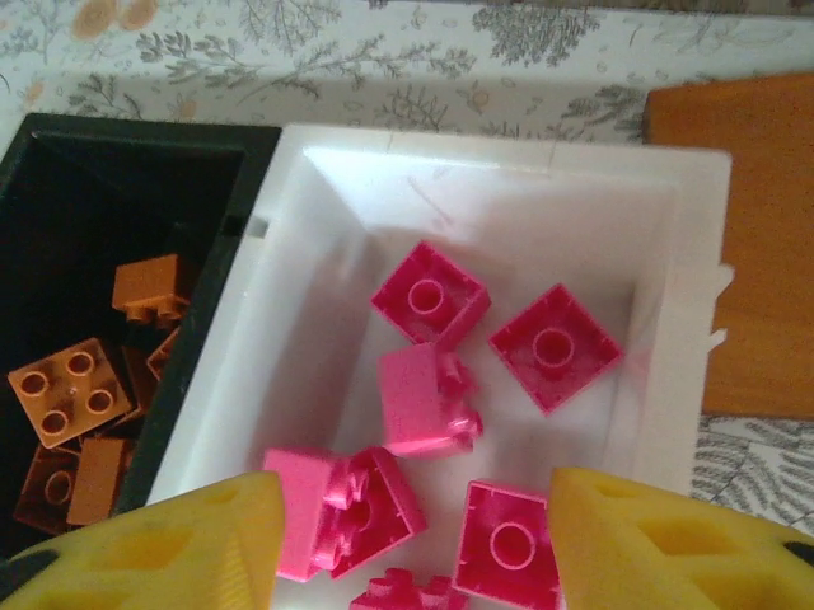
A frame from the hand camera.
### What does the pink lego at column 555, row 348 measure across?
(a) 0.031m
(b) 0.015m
a

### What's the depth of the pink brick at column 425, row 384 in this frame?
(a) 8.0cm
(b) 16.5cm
b

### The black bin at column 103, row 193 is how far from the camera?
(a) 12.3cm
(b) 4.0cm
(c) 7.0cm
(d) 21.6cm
d

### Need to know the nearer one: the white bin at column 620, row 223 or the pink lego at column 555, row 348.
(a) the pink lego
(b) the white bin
b

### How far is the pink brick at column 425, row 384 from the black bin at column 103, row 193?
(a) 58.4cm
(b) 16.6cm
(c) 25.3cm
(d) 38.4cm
b

